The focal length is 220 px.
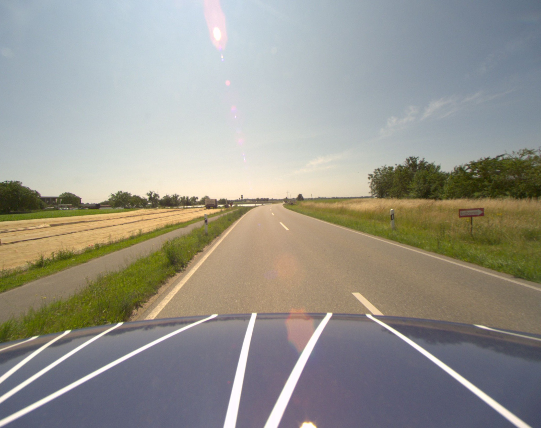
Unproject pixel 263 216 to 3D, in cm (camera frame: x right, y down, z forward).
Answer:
(-84, 26, 2176)

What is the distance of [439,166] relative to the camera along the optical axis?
110ft

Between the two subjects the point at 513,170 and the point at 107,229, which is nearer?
the point at 513,170

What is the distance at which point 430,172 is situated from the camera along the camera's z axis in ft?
121

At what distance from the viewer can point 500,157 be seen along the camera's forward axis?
20987 millimetres

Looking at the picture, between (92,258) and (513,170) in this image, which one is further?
(513,170)

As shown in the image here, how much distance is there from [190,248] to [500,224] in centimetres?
1226

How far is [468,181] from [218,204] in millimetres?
56911

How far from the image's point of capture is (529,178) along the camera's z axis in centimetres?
1693

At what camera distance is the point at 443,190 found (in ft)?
94.9

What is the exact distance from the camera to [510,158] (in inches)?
793

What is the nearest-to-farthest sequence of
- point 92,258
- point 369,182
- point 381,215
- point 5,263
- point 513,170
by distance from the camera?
point 92,258
point 5,263
point 381,215
point 513,170
point 369,182

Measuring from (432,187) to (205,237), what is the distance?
32186mm

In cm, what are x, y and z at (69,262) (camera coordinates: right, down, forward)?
(-801, 194, 836)

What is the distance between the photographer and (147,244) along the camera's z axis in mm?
11686

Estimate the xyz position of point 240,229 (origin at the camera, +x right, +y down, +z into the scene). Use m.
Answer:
(-1.81, 0.89, 12.72)

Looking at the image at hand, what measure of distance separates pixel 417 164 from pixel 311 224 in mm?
33100

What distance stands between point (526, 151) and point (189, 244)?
85.8 feet

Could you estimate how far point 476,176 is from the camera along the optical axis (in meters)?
22.1

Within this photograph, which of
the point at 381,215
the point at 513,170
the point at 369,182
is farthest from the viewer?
the point at 369,182

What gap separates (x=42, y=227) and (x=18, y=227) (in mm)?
4980

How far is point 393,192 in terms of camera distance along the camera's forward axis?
39962 millimetres
